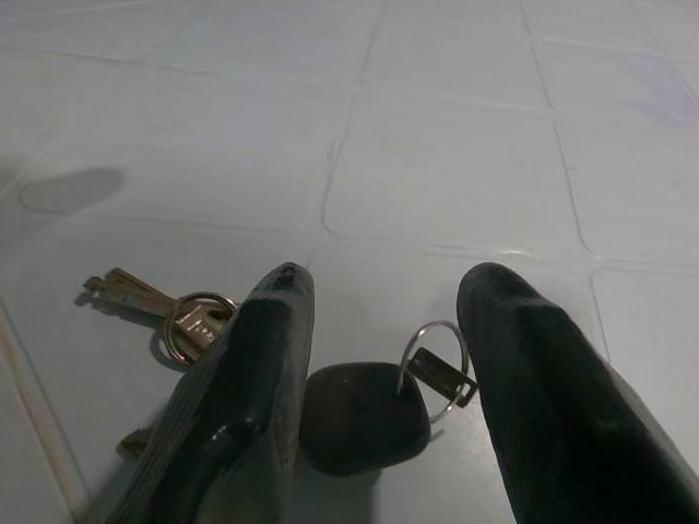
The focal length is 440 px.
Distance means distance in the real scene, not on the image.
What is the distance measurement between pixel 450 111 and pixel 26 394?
0.216 meters

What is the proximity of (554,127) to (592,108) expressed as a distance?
0.042 metres

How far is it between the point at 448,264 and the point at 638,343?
7.0 centimetres

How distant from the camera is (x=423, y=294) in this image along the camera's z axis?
0.154 m

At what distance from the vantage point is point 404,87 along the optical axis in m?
0.247

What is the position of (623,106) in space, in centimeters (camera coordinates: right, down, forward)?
(16.7, -9.2, 27.0)

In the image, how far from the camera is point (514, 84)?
26.8 cm

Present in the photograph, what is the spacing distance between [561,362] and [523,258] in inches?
4.59

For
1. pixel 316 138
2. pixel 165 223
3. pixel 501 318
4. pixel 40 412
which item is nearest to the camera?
pixel 501 318

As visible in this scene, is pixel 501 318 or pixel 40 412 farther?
pixel 40 412

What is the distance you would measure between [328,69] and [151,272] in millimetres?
161

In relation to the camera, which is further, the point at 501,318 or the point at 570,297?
the point at 570,297

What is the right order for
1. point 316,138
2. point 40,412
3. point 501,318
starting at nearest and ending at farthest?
point 501,318 < point 40,412 < point 316,138

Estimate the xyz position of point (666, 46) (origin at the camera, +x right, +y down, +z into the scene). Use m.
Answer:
(0.246, -0.163, 0.344)

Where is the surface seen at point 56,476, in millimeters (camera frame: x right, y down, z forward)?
(-70, 53, 107)

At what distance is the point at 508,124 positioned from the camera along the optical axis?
0.776 ft

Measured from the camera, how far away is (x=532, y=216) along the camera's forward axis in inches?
7.50

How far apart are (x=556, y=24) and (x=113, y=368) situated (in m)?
0.380

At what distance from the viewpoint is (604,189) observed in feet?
0.692

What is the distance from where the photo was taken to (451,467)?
113 millimetres

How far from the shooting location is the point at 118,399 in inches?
4.65

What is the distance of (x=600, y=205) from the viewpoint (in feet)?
0.661

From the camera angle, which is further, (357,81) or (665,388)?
(357,81)
